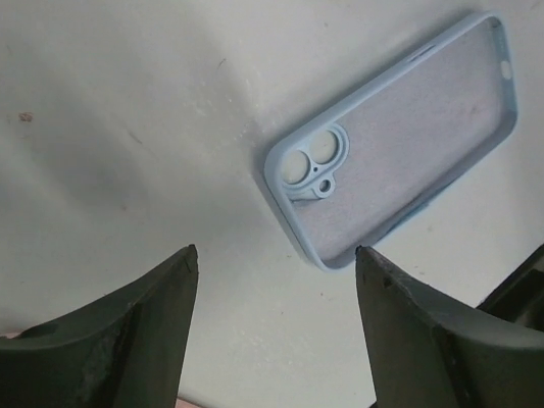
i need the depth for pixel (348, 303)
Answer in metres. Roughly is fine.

Roughly 0.23 metres

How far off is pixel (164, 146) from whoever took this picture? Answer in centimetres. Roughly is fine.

Roughly 17 centimetres

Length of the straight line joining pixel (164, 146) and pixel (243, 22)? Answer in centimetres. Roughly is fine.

Roughly 6 centimetres

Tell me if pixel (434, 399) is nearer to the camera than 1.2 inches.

No

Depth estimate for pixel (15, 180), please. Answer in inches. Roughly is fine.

Roughly 6 inches

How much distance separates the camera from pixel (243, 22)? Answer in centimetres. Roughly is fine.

Roughly 17 centimetres

